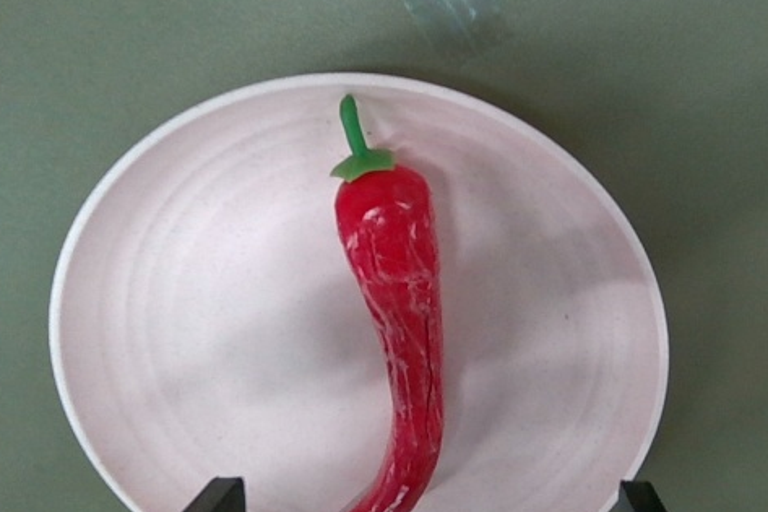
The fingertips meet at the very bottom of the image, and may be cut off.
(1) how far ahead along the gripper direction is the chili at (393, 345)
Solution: About 2.9 cm.
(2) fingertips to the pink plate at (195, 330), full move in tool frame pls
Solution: Left: 8.5 cm; up: 3.2 cm; forward: 5.2 cm.
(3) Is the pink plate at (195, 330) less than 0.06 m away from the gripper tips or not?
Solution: No.
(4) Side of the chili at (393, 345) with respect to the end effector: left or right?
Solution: Left.
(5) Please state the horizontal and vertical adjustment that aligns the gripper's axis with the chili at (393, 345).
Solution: Left: 1.4 cm; up: 3.3 cm.
